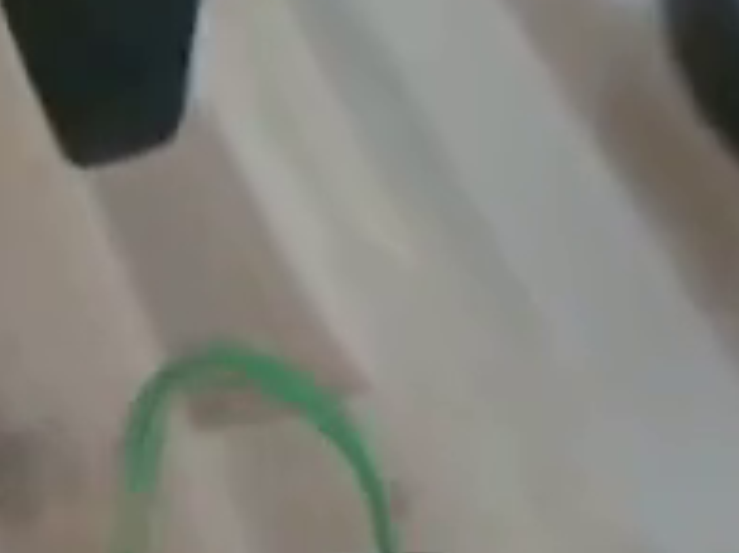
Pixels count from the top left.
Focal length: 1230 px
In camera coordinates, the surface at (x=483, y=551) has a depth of 9.5 inches.
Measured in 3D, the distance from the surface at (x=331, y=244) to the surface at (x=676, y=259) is 3.5 inches.
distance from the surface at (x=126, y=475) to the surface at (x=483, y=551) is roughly 2.8 inches
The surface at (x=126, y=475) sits 8.9 inches from the camera.
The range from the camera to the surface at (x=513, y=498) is 9.9 inches.
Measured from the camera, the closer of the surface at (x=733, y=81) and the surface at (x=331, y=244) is the surface at (x=331, y=244).
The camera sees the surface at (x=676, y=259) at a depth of 12.2 inches.
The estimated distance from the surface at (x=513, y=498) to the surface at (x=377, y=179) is 3.3 inches.
